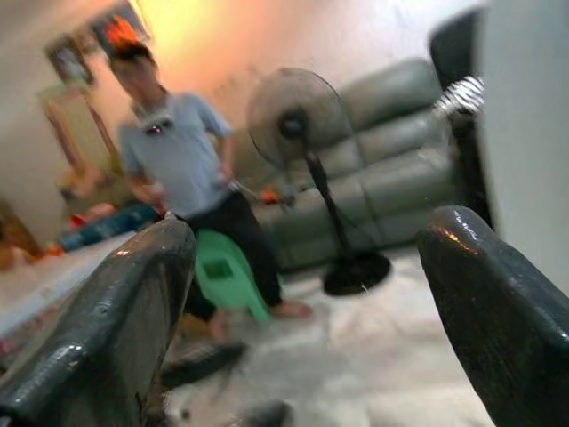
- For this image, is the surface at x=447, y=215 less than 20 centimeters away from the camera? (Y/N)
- Y
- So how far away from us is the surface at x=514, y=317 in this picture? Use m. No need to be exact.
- In camera coordinates, the surface at x=514, y=317 has a depth of 0.06 meters.
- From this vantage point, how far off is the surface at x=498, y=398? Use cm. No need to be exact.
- The surface at x=498, y=398 is at a depth of 7 centimeters.
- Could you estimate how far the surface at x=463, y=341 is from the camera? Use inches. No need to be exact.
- Measured from the camera, the surface at x=463, y=341 is 3 inches away.
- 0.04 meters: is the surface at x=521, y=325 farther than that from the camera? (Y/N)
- Y
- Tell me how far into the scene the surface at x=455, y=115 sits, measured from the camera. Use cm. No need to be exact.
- The surface at x=455, y=115 is at a depth of 98 centimeters.
